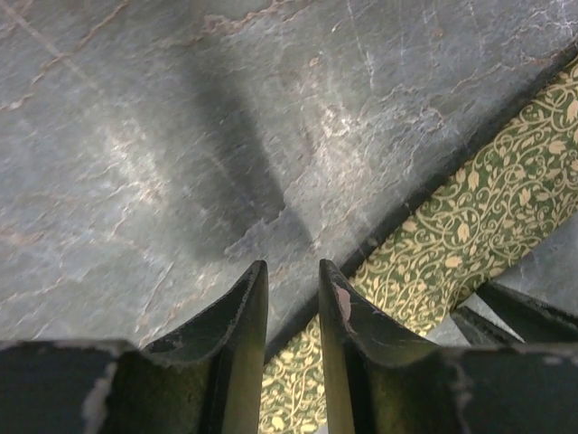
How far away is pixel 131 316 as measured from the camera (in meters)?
0.158

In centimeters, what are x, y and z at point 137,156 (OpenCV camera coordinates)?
(-5.2, -2.1, 13.4)

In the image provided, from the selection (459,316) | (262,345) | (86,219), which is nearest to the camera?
(262,345)

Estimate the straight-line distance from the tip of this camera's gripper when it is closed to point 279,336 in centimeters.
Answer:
4.2

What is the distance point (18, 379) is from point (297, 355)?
0.149m

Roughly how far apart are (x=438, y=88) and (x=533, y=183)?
5.7 centimetres

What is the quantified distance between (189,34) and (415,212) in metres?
0.105

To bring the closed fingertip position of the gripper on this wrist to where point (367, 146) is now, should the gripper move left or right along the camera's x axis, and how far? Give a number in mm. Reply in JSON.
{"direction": "right", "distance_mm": 28}

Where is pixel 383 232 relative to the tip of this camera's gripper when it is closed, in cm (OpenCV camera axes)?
(3.8, -1.2, 1.1)

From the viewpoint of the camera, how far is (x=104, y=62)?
0.121 metres

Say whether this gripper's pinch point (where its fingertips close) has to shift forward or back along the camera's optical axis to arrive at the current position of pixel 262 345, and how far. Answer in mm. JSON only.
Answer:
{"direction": "back", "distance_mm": 32}

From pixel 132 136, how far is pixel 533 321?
0.167 meters

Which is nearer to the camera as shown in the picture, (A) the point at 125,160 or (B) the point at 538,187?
(A) the point at 125,160

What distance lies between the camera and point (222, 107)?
0.432 ft

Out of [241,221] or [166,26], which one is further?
[241,221]

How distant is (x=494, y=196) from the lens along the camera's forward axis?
6.05 inches

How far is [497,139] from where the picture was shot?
147 millimetres

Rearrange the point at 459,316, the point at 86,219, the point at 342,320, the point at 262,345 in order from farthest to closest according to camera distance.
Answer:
the point at 459,316 > the point at 86,219 > the point at 262,345 > the point at 342,320

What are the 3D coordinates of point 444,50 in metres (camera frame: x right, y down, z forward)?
(0.055, -0.058, 0.135)

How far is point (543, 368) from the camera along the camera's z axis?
0.105 ft

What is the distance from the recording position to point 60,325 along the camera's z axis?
155 millimetres

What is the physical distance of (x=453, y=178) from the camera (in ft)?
0.496

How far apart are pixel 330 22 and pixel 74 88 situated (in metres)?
0.084

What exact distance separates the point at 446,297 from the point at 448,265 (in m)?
0.017

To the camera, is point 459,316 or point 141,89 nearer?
point 141,89

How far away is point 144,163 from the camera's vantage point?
13.5 centimetres

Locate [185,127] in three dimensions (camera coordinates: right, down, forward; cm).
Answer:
(-3.5, -3.0, 13.2)
